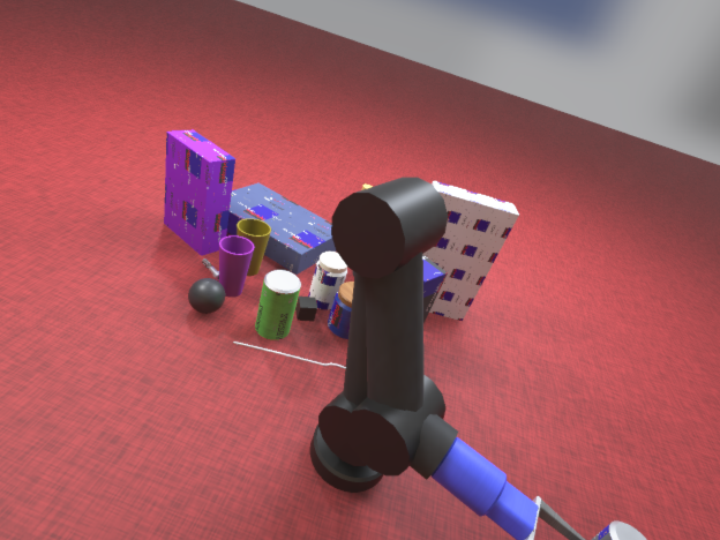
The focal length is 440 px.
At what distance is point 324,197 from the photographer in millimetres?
1387

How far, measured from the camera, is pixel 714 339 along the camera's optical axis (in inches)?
52.07

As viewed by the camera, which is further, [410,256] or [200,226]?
[200,226]

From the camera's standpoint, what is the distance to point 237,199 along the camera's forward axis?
1.105 m

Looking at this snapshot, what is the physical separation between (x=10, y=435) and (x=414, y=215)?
0.583m

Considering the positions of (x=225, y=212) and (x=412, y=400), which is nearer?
(x=412, y=400)

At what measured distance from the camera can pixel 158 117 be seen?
1555 millimetres

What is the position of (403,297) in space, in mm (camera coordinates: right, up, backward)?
(47, -30, -479)

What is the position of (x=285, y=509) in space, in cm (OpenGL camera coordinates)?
(-9.9, -31.8, -57.8)

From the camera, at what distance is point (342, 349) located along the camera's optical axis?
85.4 centimetres

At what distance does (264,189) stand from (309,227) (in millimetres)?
203

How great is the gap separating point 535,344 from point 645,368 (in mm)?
301

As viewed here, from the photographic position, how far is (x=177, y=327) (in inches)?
30.86

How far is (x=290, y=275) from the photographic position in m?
0.796

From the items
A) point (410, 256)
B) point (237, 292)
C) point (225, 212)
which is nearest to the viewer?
point (410, 256)

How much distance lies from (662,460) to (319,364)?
27.12 inches

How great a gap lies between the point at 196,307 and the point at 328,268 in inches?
10.13

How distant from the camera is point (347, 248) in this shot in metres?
0.471

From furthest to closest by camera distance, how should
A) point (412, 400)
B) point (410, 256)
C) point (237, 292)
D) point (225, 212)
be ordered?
1. point (225, 212)
2. point (237, 292)
3. point (412, 400)
4. point (410, 256)

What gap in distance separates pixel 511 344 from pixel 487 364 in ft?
0.388

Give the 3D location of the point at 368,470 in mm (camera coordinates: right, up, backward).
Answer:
(12, -284, -619)

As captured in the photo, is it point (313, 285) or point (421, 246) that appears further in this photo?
point (313, 285)

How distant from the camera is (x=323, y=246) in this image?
1.060 m
